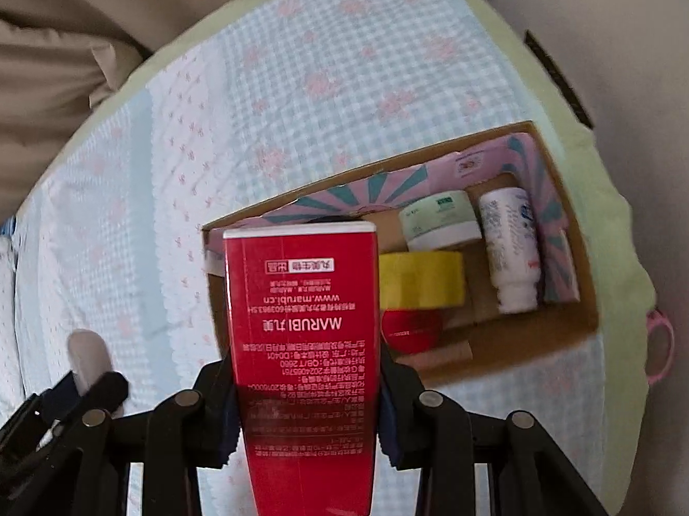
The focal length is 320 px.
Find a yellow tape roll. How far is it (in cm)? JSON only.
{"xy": [413, 278], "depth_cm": 22.5}
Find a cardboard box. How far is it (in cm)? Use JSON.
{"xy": [500, 342], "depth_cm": 21.2}
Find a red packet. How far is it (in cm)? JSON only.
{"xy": [301, 286], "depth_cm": 8.4}
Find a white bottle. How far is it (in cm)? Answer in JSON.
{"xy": [506, 211], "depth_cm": 22.9}
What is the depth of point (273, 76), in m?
0.407
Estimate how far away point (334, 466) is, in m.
0.086
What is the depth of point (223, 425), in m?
0.070
